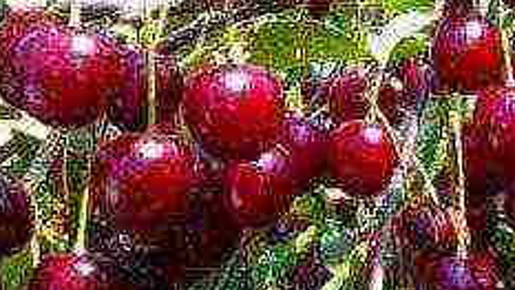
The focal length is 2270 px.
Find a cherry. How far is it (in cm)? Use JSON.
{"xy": [146, 182], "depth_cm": 41.8}
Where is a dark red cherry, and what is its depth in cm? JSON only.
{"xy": [235, 109], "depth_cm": 42.3}
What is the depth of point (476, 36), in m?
0.457
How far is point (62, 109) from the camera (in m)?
0.407
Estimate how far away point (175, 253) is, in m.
0.451
